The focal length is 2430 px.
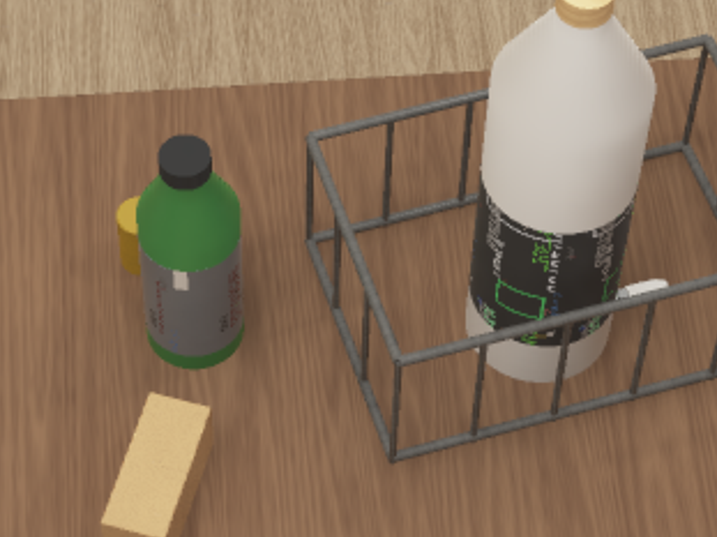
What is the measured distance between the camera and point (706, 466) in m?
1.458

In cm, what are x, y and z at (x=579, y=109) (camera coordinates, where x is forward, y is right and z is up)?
(128.7, 11.5, 8.3)

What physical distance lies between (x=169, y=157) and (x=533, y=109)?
20.9cm

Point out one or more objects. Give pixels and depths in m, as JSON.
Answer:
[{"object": "bottle", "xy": [559, 178], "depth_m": 1.320}]

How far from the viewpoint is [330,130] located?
145.2cm

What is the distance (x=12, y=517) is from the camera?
1426 millimetres

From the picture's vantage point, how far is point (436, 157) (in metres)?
1.584

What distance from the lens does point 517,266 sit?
139.7 cm

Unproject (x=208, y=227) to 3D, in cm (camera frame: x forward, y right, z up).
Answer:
(138.2, -8.5, 2.4)

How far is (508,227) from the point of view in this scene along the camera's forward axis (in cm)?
137.4

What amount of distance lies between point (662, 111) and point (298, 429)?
0.339 m

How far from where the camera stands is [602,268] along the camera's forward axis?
1.405m

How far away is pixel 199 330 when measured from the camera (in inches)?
57.20
